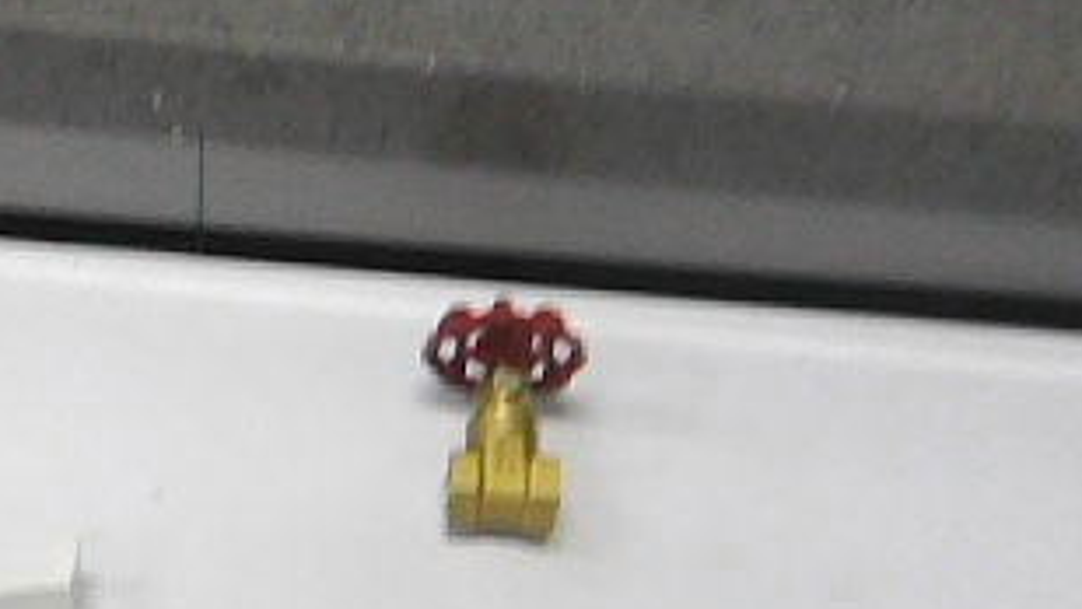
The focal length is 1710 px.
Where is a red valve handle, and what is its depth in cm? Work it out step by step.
Pixel: (530, 341)
Opposite edges: (429, 340), (583, 347)
Span in pixels = √((583 - 429)² + (347 - 340)²) = 154 px
Physical span ≈ 5.0 cm
Distance from the camera = focal length · physical span / span in pixels = 1710 · 5.0 / 154 = 55.5 cm
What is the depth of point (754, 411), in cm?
57.8
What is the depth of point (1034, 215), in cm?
57.9
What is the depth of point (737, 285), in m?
0.619
